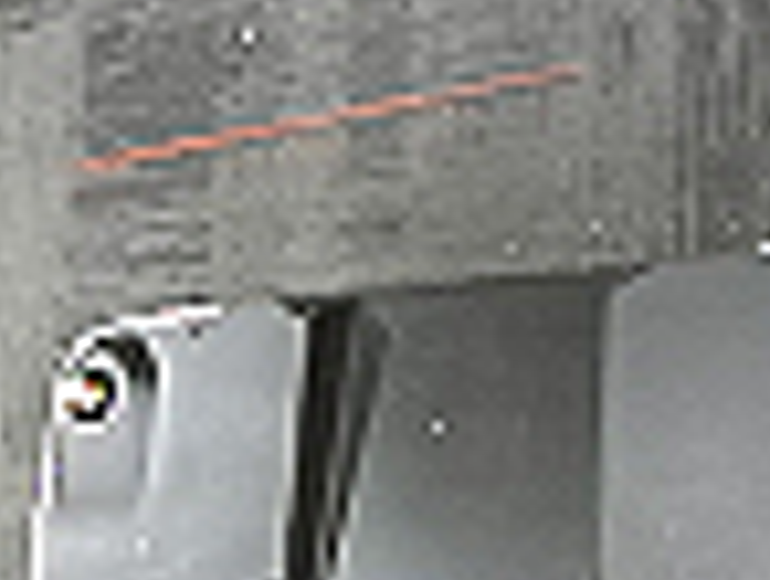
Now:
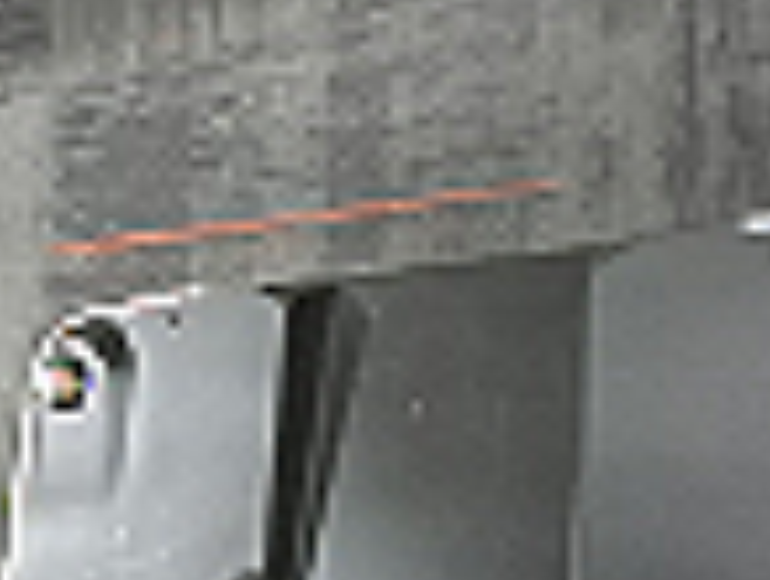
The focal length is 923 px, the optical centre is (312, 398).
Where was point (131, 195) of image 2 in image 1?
[157, 107]
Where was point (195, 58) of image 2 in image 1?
out of view
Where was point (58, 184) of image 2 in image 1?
[86, 102]
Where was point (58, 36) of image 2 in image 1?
out of view
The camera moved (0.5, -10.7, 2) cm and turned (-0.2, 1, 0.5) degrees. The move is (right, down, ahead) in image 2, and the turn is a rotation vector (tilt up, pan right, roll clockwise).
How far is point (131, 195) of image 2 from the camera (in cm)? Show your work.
In image 1: (157, 107)
Lens distortion: small
Without the rotation = (157, 107) rotated by (0.2, -1, -0.5) degrees = (138, 104)
Disparity in y = 104 - 195 = -91 px
Pixels from centre = 104 - 398 = -294 px
Depth = (focal length * move down - pixels from centre * move ahead) / disparity = (923 * (-10.7) - (-294) * 2) / (-91) = (-9876.1 - (-588)) / (-91) = -9288.1 / (-91) = 102.1 cm
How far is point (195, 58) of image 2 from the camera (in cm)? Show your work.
In image 1: out of view, so can't triangulate
Estimated depth ~ 98.1 cm
